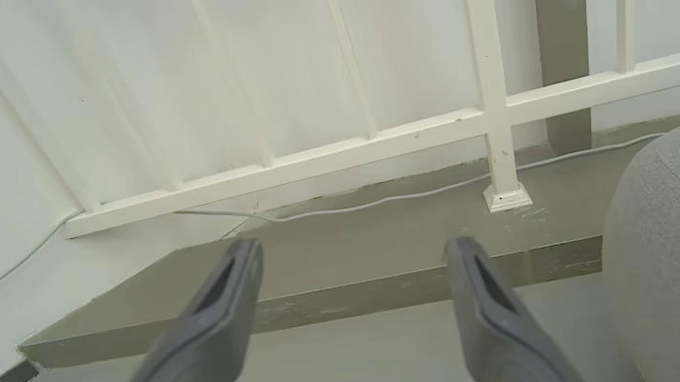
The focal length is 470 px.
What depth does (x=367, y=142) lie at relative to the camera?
795 mm

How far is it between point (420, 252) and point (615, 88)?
397 mm

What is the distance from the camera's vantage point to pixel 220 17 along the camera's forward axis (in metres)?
0.952

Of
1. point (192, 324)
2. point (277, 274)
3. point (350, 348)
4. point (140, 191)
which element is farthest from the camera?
point (140, 191)

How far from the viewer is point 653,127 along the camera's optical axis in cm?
91.7

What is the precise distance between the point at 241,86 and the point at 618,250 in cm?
60.7

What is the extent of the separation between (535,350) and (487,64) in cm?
71.6

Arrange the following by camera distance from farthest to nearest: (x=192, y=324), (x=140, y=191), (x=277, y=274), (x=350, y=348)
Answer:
1. (x=140, y=191)
2. (x=277, y=274)
3. (x=350, y=348)
4. (x=192, y=324)

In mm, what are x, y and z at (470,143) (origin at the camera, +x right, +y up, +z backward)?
(283, 102, -1008)

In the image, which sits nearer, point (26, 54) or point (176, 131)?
point (26, 54)

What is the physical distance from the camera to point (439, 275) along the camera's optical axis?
74.7 centimetres

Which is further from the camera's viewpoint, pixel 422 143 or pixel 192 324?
pixel 422 143

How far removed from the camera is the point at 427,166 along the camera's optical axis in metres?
1.053

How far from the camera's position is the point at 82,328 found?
0.922 m

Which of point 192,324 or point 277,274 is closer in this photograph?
point 192,324

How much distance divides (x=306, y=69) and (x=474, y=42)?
39.4 cm

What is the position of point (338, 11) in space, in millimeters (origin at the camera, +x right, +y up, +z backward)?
(-2, 267, -704)

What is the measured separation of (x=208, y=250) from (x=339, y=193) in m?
0.328

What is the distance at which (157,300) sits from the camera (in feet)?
3.057

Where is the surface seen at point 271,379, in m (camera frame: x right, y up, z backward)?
(-0.110, -0.307, -0.741)

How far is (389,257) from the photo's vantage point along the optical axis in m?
0.812

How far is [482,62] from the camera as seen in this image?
724 millimetres

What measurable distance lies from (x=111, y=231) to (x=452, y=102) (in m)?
0.789
